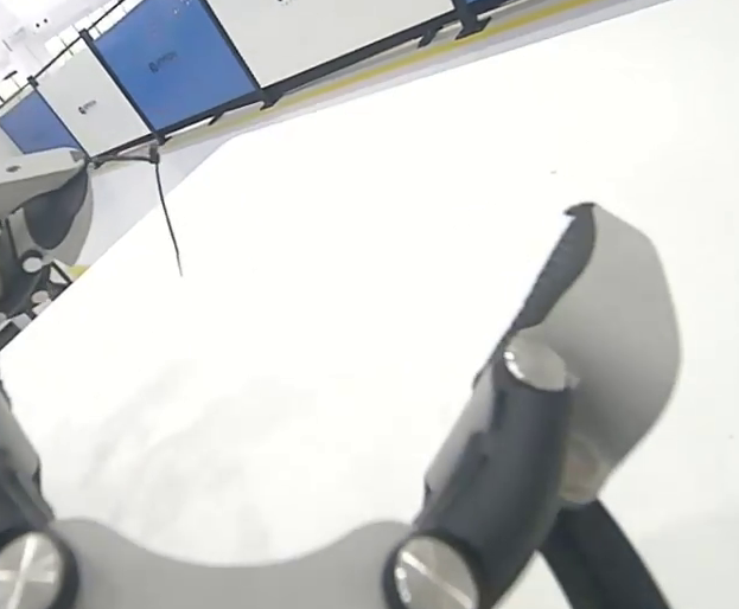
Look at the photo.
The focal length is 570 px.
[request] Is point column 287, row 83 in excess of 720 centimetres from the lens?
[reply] no
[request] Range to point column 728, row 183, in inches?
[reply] 11.5 inches
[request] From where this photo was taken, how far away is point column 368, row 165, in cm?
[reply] 48.3 centimetres
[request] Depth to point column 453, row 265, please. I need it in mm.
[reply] 336 millimetres
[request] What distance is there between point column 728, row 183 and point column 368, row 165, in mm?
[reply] 262 millimetres
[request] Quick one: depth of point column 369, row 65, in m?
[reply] 2.724 metres
